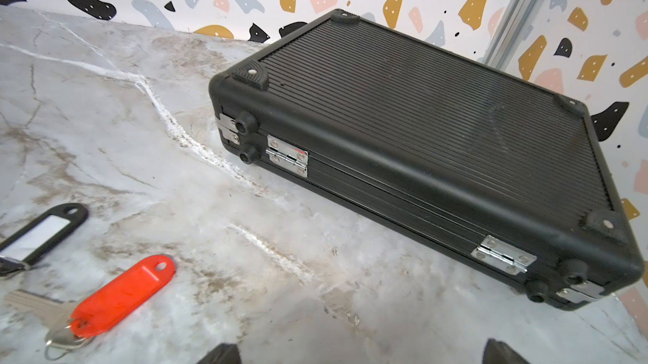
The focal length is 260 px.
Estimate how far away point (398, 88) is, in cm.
21.6
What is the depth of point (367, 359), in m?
0.149
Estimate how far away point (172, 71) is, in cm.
27.6
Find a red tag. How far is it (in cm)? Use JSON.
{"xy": [114, 301], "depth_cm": 14.0}
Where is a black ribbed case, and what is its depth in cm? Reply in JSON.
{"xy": [447, 148], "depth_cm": 17.9}
